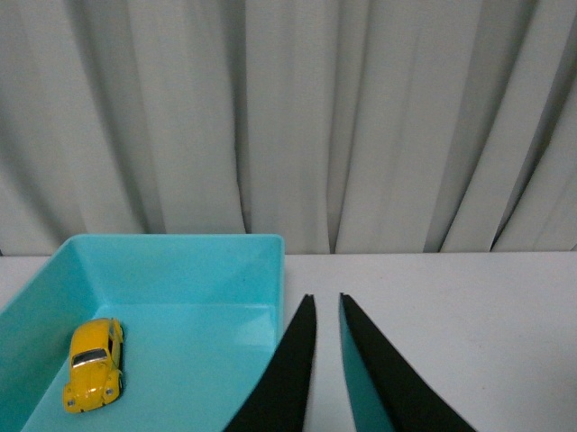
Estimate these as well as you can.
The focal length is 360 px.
The actual length of the glossy yellow beetle toy is close to 9 centimetres.
The camera is separated from the glossy yellow beetle toy by 33 centimetres.
